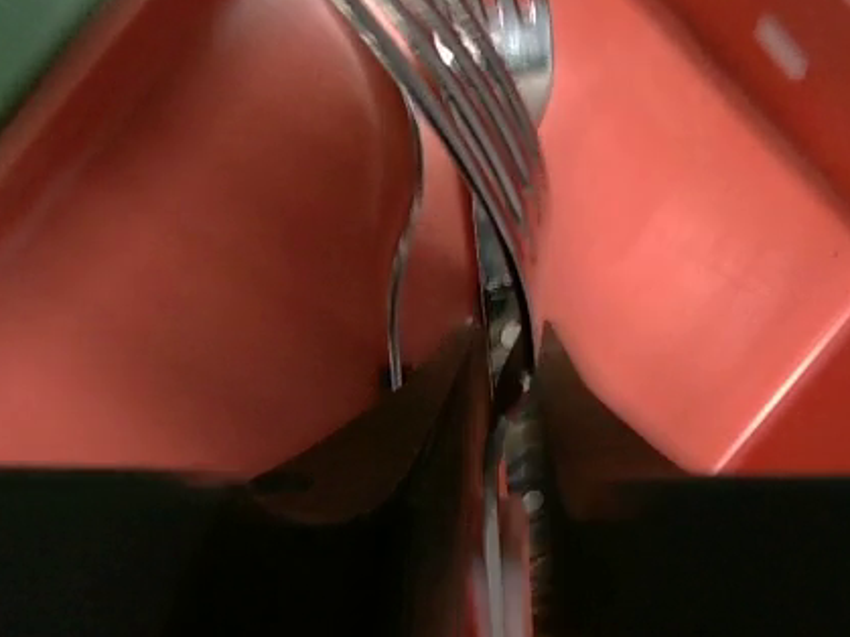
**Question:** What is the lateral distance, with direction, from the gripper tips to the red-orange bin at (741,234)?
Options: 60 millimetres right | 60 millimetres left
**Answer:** 60 millimetres right

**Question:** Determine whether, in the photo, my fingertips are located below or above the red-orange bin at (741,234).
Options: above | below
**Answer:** below

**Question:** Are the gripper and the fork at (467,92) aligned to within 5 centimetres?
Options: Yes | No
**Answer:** Yes

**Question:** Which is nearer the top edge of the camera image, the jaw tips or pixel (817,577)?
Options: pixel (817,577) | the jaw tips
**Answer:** the jaw tips

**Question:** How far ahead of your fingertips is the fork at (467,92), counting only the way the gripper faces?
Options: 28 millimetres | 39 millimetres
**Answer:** 39 millimetres

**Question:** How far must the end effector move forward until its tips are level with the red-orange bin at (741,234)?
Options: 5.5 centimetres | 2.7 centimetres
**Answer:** 5.5 centimetres

